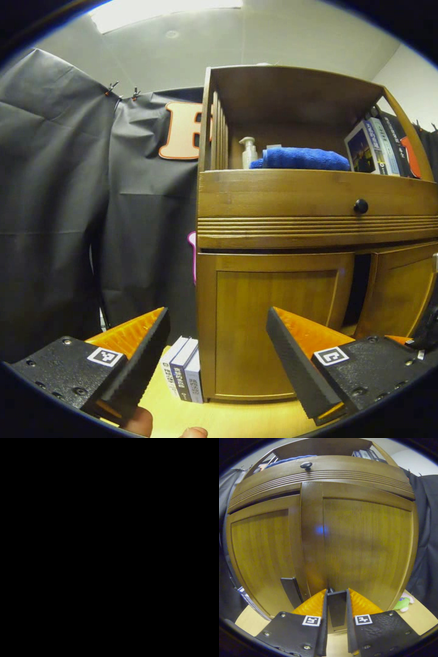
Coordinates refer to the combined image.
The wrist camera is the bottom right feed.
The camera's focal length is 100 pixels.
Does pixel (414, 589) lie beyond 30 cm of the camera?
Yep
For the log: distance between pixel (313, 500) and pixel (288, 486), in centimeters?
About 8.2 cm
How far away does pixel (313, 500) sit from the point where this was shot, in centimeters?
About 13.1 cm
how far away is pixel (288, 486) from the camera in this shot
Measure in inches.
About 5.8 in
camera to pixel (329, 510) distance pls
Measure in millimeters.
About 147 mm
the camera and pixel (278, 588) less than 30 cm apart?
Yep
